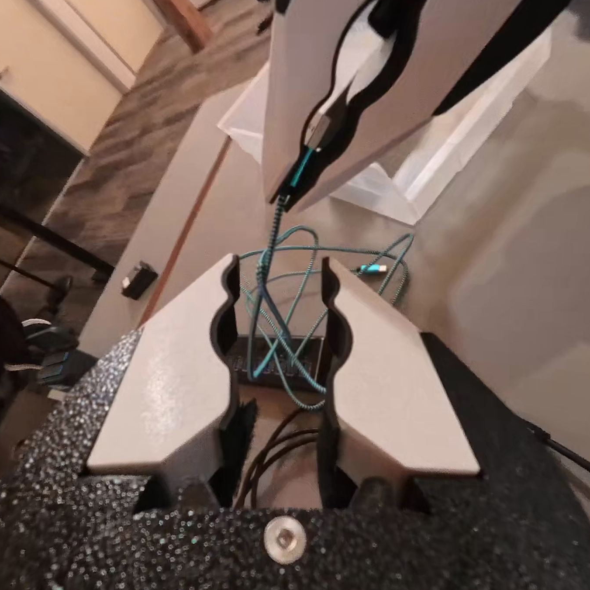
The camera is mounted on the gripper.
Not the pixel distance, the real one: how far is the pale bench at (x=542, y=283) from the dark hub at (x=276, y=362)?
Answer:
roughly 0.229 m
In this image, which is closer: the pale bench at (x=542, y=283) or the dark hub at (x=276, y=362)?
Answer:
the pale bench
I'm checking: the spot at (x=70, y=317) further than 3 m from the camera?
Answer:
no
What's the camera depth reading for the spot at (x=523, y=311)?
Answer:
roughly 0.277 m
